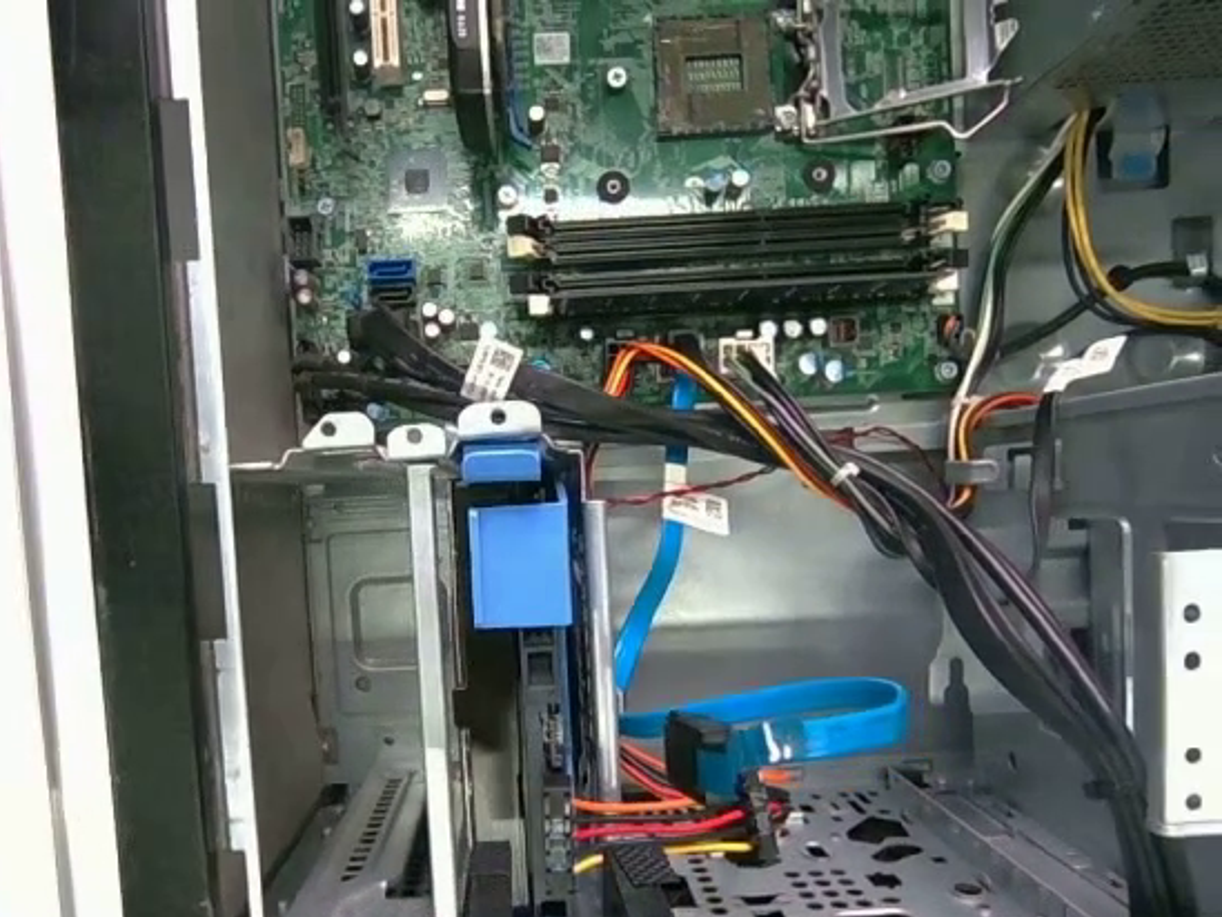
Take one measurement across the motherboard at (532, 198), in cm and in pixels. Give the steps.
Actual span ~ 24.4 cm
Opposite edges: (286, 198), (956, 198)
Span in the image = 956 - 286 = 670 px
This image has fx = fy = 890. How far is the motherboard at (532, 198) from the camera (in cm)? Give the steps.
Distance = focal length * actual span / span in the image = 890 * 24.4 / 670 = 32.4 cm
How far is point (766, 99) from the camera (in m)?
0.317
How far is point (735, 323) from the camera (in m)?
0.317
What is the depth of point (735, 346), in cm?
30.1
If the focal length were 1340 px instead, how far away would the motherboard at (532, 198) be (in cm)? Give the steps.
Distance = focal length * actual span / span in the image = 1340 * 24.4 / 670 = 48.8 cm
